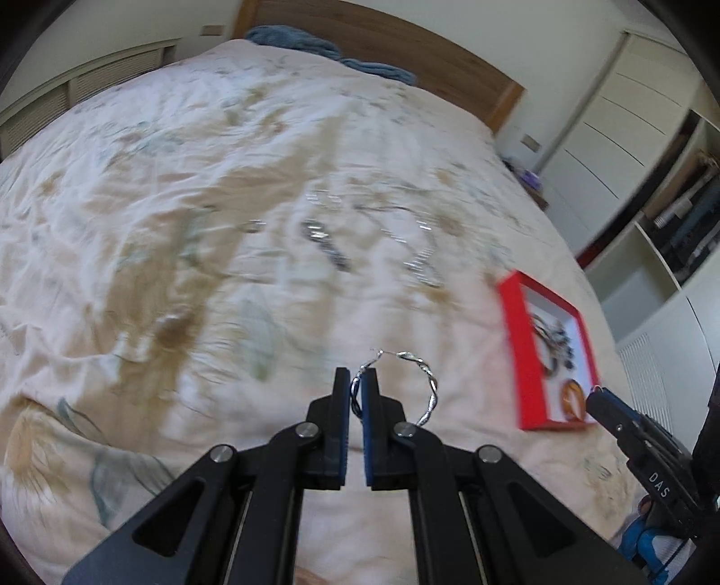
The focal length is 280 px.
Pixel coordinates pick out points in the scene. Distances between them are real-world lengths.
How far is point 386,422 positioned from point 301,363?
12.8 centimetres

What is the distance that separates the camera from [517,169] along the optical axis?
62.53 inches

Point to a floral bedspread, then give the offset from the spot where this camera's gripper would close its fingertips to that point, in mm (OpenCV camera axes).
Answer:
(179,202), offset (-169, -131, 83)

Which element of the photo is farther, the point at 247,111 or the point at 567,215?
the point at 567,215

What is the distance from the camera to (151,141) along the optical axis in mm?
256

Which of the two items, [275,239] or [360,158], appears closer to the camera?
[275,239]

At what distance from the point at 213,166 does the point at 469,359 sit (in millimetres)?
374

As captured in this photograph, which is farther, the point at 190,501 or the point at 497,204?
the point at 497,204

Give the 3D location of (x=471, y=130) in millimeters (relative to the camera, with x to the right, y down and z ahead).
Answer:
(582, -869, 1111)

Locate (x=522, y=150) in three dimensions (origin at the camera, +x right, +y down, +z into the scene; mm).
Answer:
(1265, -1156, 1590)

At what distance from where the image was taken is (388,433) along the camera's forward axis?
8.0 cm

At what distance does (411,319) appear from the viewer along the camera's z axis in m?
0.267

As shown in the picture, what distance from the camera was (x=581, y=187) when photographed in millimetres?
1229

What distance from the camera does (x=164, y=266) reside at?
0.188 m

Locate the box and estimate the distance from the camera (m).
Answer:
[513,338], 0.294 m

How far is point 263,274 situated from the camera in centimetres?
23.7

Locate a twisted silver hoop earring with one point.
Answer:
[428,383]

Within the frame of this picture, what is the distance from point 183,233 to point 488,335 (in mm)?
339

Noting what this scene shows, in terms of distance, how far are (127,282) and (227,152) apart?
247 mm

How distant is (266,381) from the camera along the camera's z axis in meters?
0.181
